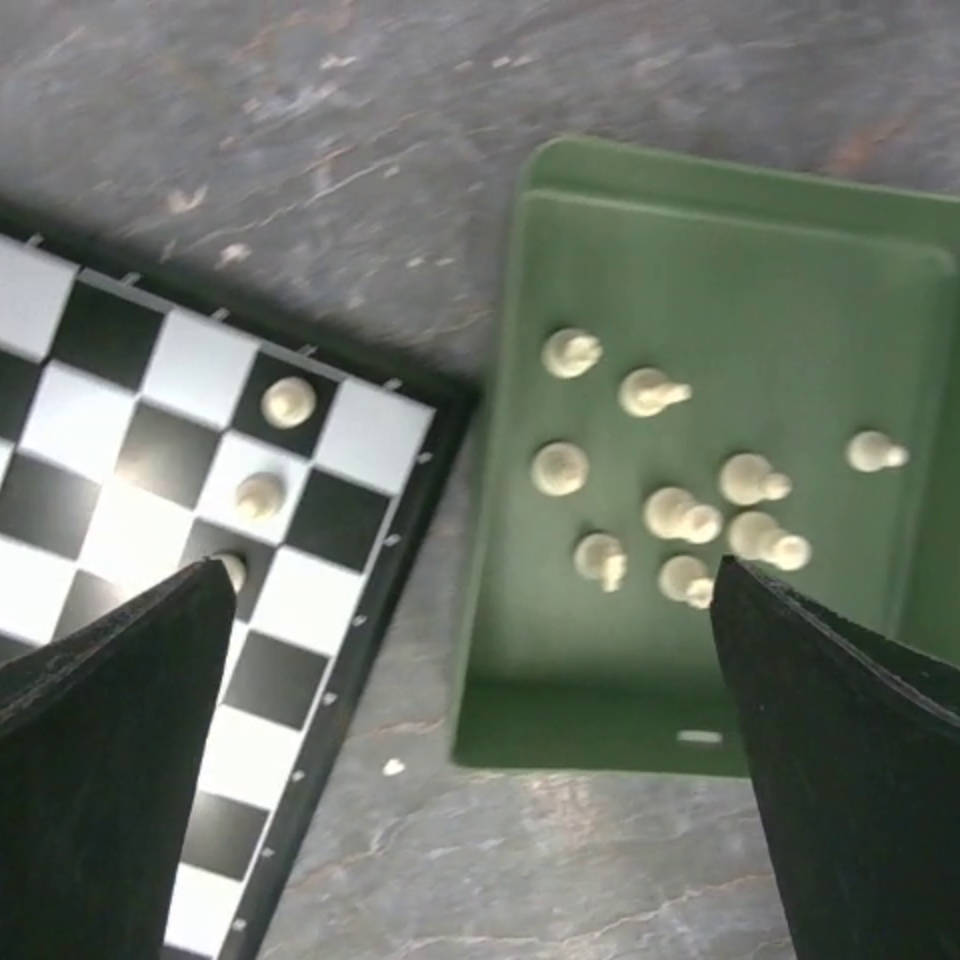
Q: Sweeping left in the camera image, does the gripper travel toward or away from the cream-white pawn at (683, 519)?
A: away from
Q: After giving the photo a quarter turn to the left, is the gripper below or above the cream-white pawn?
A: below
